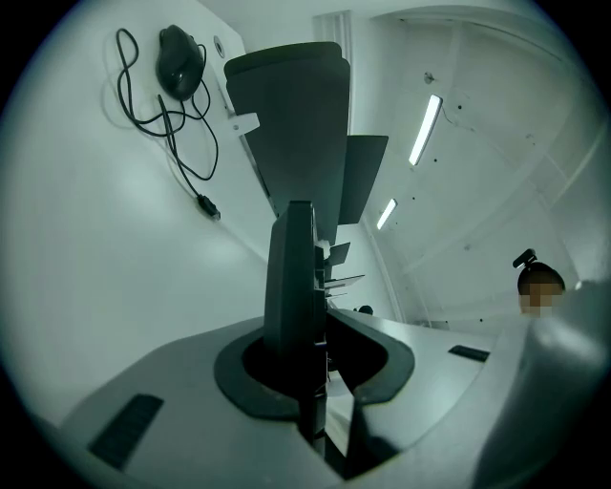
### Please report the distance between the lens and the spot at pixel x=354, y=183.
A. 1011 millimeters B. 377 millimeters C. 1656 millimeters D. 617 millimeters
D

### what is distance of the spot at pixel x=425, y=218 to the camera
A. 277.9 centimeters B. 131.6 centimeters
A

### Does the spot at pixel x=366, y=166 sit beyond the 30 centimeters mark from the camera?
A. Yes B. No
A

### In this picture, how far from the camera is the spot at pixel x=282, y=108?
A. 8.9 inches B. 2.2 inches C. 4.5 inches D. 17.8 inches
A

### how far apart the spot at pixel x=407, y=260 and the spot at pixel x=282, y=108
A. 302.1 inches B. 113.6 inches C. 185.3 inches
C

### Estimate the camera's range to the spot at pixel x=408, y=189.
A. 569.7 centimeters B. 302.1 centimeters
B

